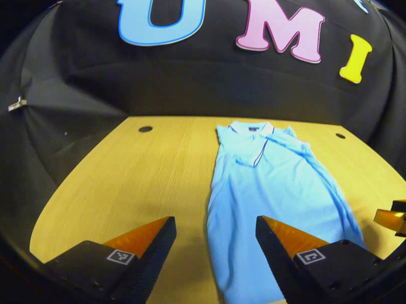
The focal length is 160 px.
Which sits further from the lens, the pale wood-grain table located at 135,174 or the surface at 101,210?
the pale wood-grain table located at 135,174
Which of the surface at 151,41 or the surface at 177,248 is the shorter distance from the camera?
the surface at 177,248
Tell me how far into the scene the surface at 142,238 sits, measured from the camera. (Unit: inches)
3.9 inches
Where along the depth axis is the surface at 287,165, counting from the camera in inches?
14.5 inches
